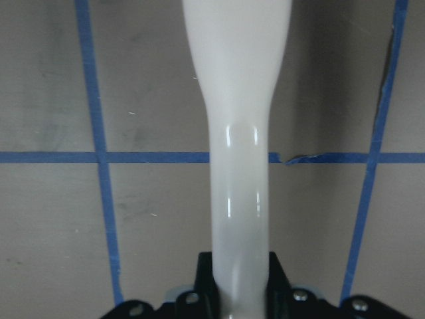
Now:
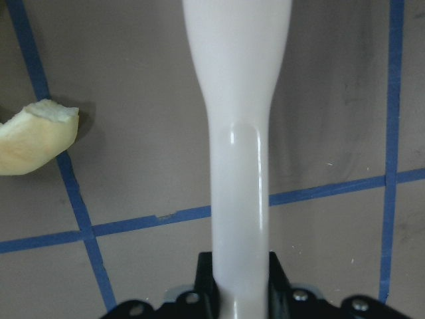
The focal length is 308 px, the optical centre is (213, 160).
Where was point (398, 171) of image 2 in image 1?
[108, 150]
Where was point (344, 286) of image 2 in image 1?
[73, 254]
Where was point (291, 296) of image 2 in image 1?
on the gripper
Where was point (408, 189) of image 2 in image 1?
[121, 169]
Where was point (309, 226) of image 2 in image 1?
[27, 189]
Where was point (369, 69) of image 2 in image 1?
[62, 47]
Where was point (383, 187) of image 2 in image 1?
[95, 164]
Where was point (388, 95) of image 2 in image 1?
[86, 75]
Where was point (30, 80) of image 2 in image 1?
out of view
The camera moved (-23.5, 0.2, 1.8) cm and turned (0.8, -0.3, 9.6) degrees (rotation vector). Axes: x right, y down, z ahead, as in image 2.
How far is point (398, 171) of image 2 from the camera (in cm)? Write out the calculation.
Same point in image 1: (108, 150)
Lens distortion: small
With the camera's turn undone = (108, 150) rotated by (-0.8, 0.3, -9.6) degrees = (110, 172)
Shift in x = 110 - 398 = -288 px
Pixels from centre = 110 - 213 = -103 px
Depth = (focal length · move right - pixels from centre · move ahead) / shift = (308 · (-23.5) - (-103) · 1.8) / (-288) = (-7238 - (-185.4)) / (-288) = -7052.6 / (-288) = 24.5 cm
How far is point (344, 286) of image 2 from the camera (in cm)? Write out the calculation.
Same point in image 1: (73, 254)
Lens distortion: small
With the camera's turn undone = (73, 254) rotated by (-0.8, 0.3, -9.6) degrees = (92, 280)
Shift in x = 92 - 344 = -252 px
Pixels from centre = 92 - 213 = -121 px
Depth = (focal length · move right - pixels from centre · move ahead) / shift = (308 · (-23.5) - (-121) · 1.8) / (-252) = (-7238 - (-217.8)) / (-252) = -7020.2 / (-252) = 27.9 cm
